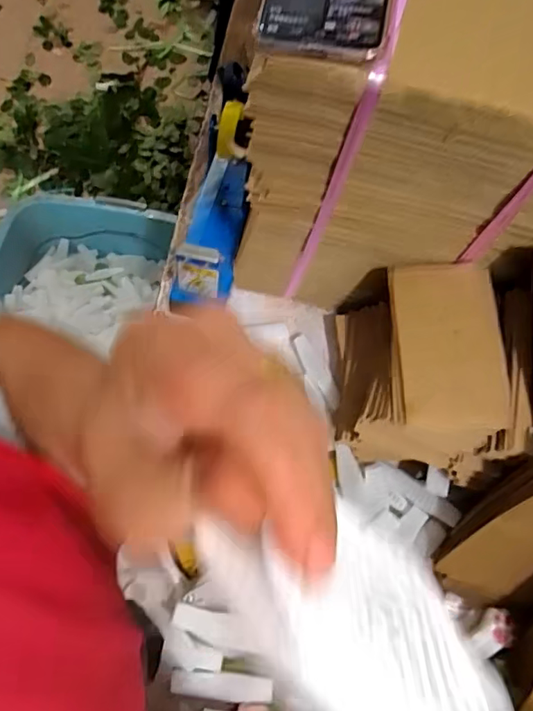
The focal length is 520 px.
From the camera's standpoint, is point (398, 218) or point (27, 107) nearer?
point (398, 218)

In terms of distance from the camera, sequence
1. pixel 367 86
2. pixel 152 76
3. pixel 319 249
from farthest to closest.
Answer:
pixel 152 76, pixel 319 249, pixel 367 86

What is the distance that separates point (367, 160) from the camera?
383 millimetres

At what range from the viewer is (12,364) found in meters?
0.252

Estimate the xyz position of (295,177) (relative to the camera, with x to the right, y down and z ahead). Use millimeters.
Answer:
(21, -137, 413)

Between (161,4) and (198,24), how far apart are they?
32.4 cm

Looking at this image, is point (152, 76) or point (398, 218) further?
point (152, 76)

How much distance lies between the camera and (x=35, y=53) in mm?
2025

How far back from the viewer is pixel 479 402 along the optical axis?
0.411 m

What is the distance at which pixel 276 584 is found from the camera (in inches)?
4.33

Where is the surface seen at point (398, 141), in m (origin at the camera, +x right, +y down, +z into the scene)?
(0.086, -0.142, 0.362)

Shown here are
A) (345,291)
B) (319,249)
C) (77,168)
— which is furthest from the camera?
(77,168)

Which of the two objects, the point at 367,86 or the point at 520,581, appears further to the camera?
the point at 520,581

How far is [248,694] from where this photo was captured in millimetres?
453

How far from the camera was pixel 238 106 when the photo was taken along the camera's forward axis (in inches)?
20.39

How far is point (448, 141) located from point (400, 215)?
8.1 centimetres

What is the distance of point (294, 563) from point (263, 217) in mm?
383

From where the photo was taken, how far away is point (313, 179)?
411 mm

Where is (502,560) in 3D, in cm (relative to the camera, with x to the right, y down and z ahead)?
(20.0, 17.6, 46.0)

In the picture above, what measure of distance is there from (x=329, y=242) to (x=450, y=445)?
0.664 feet

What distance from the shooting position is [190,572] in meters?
0.481

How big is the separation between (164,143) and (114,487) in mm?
1889
